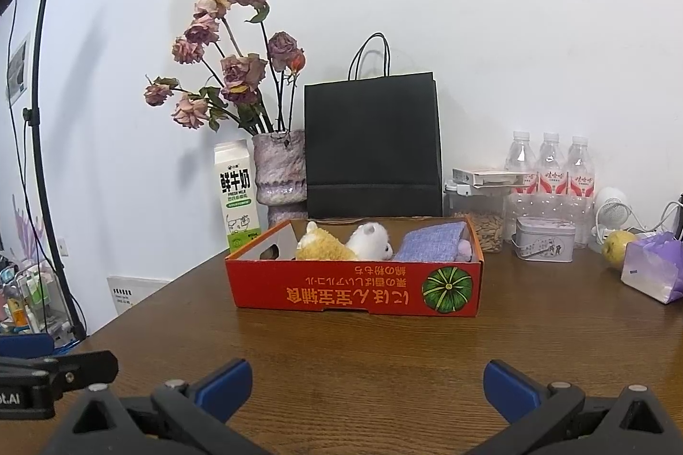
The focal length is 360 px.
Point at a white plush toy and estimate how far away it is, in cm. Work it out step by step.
Location: (373, 239)
Edge pixels: (347, 241), (389, 241)
Apparent size = 389 - 347 = 42 px
Real size ≈ 5.8 cm
Distance = focal length × real size / apparent size = 360 × 5.8 / 42 = 49.7 cm
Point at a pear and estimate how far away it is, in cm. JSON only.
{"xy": [616, 242], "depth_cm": 49.2}
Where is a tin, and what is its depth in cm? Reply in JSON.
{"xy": [545, 239], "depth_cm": 56.0}
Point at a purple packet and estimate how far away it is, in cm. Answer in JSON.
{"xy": [660, 268], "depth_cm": 39.1}
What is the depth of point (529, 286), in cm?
48.6
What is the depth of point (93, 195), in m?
0.994
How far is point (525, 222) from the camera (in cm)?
58.5
